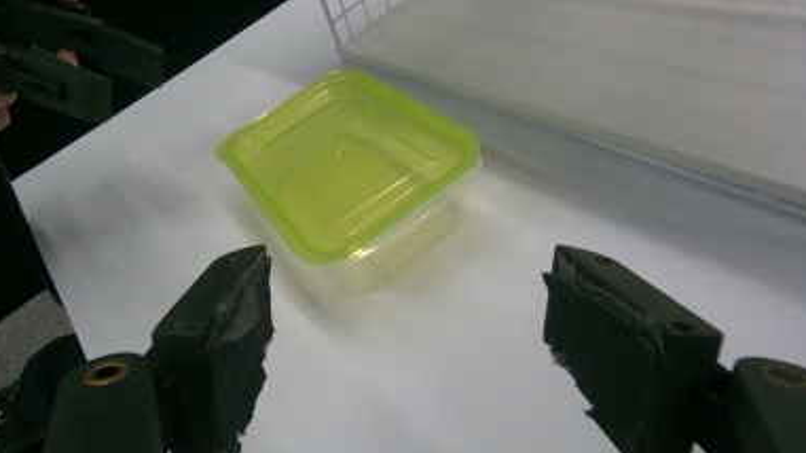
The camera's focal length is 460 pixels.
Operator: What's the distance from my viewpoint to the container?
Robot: 330 mm
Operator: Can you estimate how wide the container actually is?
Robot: 115 mm
